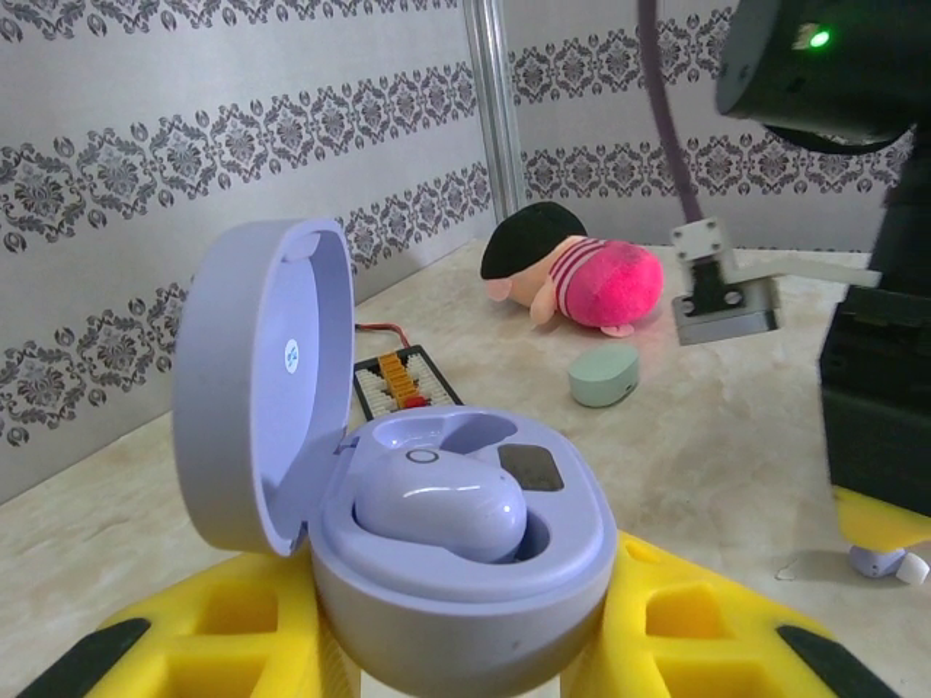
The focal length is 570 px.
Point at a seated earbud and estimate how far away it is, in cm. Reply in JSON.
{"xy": [447, 500], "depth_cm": 6.8}
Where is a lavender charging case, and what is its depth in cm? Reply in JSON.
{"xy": [438, 624], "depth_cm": 6.0}
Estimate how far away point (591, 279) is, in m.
0.479
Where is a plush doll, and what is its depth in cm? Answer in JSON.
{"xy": [541, 262], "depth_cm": 52.6}
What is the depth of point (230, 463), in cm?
6.1
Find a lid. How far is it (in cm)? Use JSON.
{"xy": [288, 338], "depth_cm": 9.5}
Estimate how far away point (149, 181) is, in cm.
48.2
